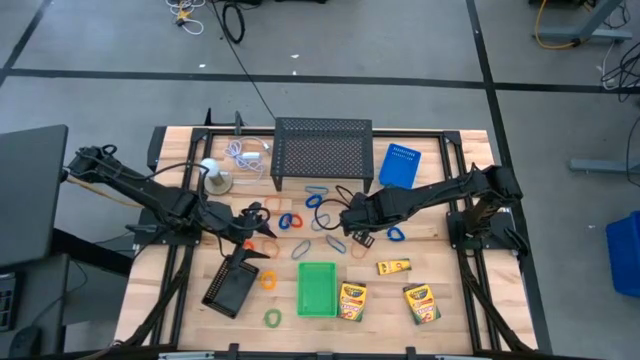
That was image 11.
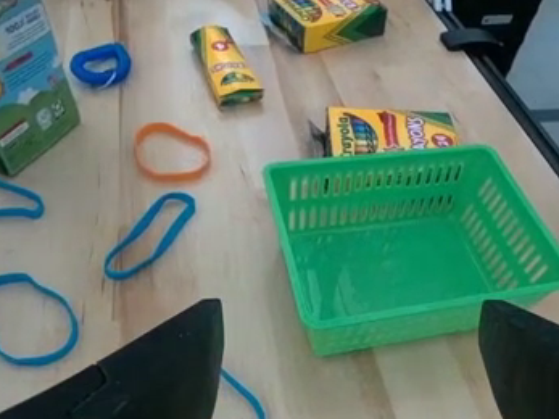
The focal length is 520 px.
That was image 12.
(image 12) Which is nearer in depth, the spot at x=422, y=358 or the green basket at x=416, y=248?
the spot at x=422, y=358
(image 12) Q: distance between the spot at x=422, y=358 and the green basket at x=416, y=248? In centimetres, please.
8.0 centimetres
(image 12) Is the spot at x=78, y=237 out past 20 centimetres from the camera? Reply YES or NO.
YES
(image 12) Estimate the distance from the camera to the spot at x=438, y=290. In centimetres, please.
32.2 centimetres
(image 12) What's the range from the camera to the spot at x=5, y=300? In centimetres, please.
30.7 centimetres
